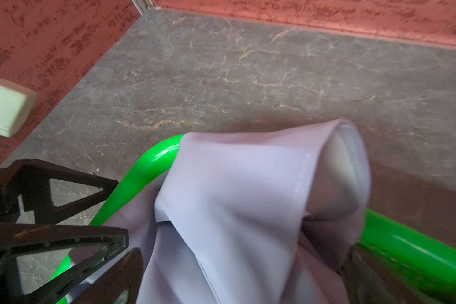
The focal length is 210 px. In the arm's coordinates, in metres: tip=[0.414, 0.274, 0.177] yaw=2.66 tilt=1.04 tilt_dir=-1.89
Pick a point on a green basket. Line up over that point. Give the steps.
Green basket: pixel (437, 268)
Going straight down, the gripper lands at: (280, 273)
Offset right in the picture ~ 0.110 m
Offset up in the picture ~ 0.001 m
Picture right, in the arm's axes = (cos(yaw), sin(yaw)) = (cos(2.66), sin(2.66)) = (-0.886, 0.463)
Picture up, in the arm's axes = (-sin(yaw), cos(yaw)) = (-0.463, -0.886)
Move = offset right * picture right + offset up * picture up = 0.110 * (-0.886, 0.463) + 0.001 * (-0.463, -0.886) = (-0.098, 0.050) m
Goal = tip + move = (0.414, 0.274) + (-0.098, 0.050) = (0.316, 0.324) m
Length of the move = sqrt((-0.098)**2 + 0.050**2) = 0.110 m
Lined up before moving (within 0.02 m)? 0.110 >= 0.02, so no
